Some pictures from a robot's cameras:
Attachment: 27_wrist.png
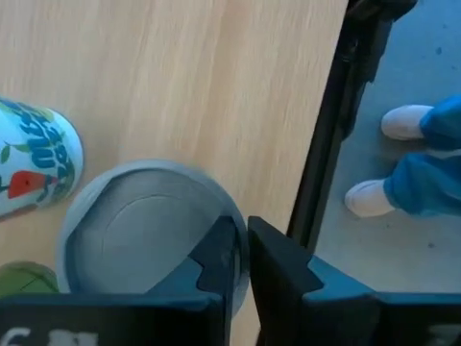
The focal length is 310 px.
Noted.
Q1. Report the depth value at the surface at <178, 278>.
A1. Approx. 6.2 cm

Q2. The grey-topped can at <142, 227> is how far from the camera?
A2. Approx. 11.4 cm

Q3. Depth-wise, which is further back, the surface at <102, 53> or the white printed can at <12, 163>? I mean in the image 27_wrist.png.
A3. The surface at <102, 53>

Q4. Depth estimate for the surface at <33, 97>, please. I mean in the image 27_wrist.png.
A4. Approx. 17.9 cm

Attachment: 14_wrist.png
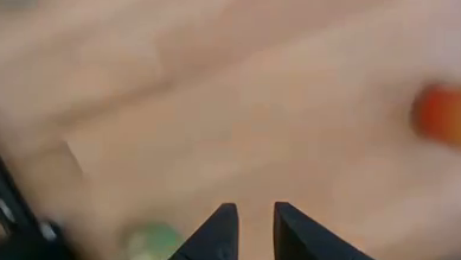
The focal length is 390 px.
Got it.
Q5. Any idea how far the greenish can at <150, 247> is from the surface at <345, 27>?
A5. Approx. 26.7 cm

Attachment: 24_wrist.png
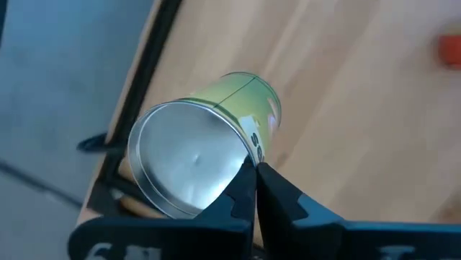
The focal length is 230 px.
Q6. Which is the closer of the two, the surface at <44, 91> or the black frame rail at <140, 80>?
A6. The black frame rail at <140, 80>

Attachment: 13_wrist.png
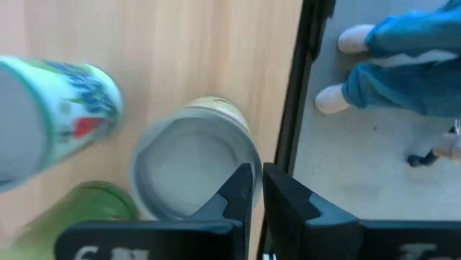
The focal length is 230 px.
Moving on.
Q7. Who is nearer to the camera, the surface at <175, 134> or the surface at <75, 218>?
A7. The surface at <175, 134>

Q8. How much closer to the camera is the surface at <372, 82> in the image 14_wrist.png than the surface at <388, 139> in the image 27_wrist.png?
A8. 67.0 cm

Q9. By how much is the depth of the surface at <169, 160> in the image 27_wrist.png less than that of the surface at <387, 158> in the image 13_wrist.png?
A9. 92.5 cm

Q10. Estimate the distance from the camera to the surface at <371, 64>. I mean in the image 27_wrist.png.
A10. Approx. 18.8 cm

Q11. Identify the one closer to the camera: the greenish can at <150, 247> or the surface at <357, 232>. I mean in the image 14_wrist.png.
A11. The greenish can at <150, 247>

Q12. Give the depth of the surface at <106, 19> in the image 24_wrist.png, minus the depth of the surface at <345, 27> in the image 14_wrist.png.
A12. 82.6 cm

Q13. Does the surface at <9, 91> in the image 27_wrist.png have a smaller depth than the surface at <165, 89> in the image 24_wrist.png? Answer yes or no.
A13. Yes

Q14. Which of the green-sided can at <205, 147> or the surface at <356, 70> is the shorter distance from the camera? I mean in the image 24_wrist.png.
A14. The green-sided can at <205, 147>

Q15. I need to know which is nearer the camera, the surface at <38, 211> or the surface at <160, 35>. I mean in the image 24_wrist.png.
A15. The surface at <160, 35>

